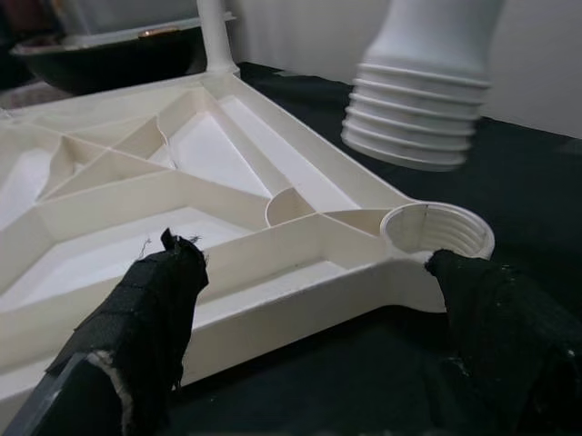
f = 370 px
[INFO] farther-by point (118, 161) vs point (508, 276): 23 centimeters
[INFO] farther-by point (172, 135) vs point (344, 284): 25 centimeters
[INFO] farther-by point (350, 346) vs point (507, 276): 8 centimeters
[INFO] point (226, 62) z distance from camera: 51 centimeters
